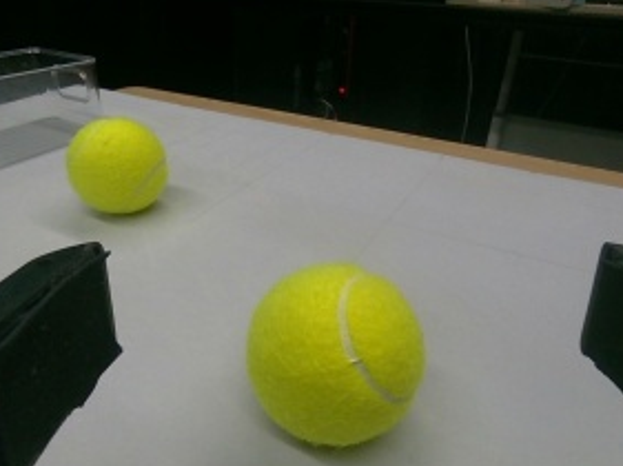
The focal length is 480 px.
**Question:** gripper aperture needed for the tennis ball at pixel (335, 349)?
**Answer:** 2.4 in

